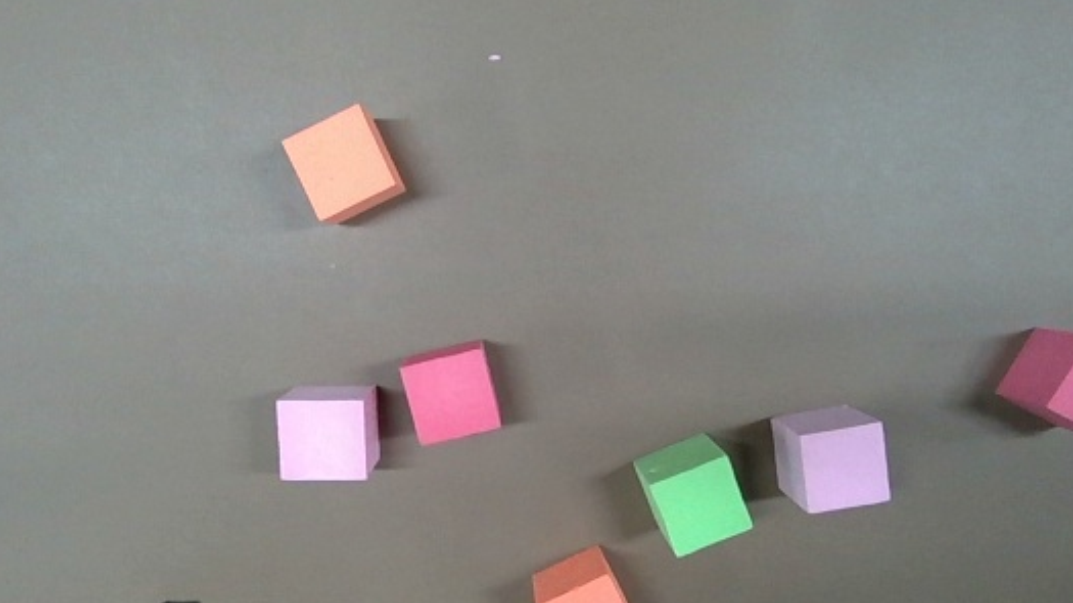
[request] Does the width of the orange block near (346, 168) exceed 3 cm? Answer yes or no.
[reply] yes
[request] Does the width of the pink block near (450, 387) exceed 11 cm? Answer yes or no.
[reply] no
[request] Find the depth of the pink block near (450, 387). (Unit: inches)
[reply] 22.1 in
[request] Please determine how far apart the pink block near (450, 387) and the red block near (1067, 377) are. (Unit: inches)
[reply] 17.3 in
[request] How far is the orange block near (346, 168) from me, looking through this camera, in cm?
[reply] 53.8 cm
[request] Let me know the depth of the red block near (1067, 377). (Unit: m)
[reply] 0.558 m
